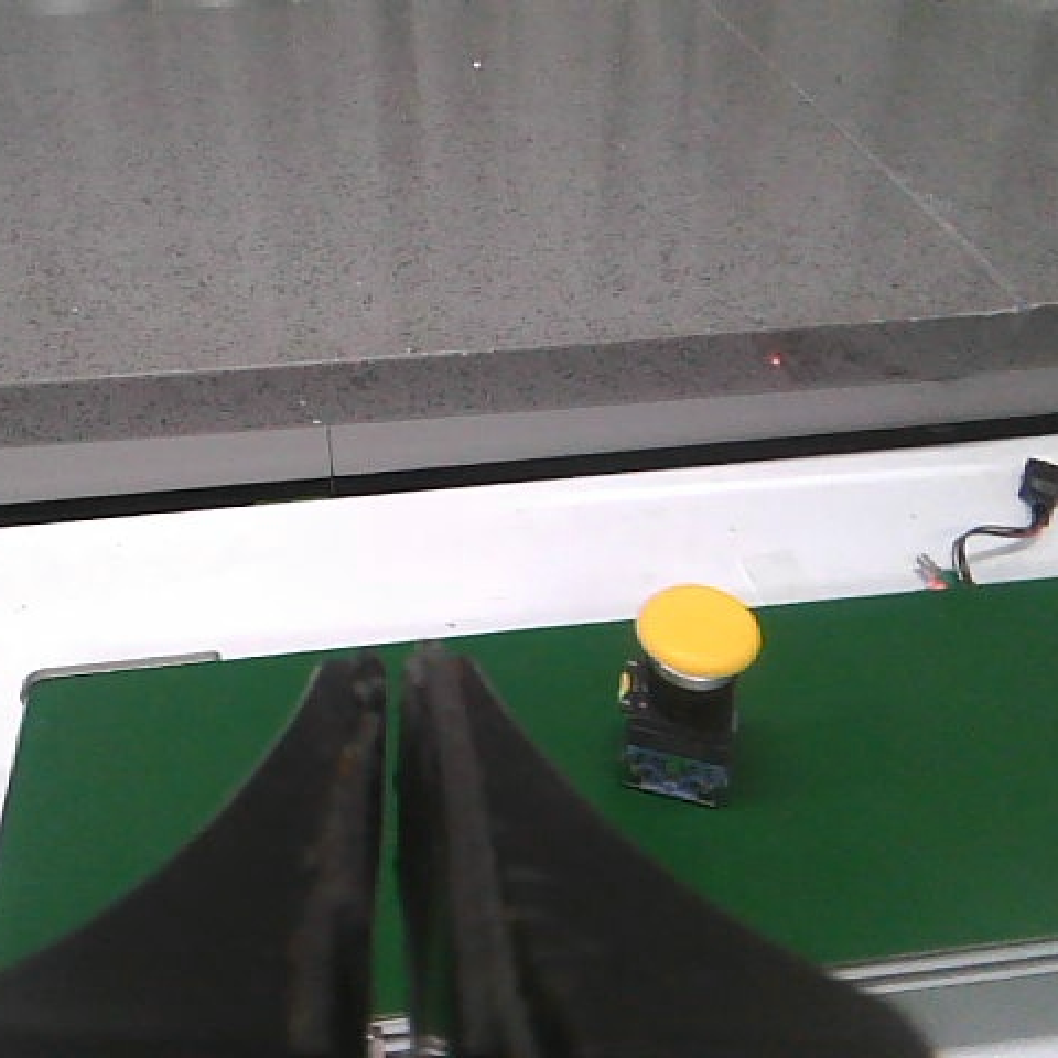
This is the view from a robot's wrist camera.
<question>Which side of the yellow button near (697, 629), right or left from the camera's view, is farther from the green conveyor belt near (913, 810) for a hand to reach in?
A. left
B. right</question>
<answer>A</answer>
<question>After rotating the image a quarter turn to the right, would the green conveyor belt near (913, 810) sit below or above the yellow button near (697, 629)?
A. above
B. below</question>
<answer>B</answer>
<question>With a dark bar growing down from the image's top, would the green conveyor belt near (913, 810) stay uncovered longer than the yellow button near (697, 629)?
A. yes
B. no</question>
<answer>A</answer>
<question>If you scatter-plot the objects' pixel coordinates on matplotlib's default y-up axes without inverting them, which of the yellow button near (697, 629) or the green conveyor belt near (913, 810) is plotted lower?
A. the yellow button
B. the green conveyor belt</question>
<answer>A</answer>
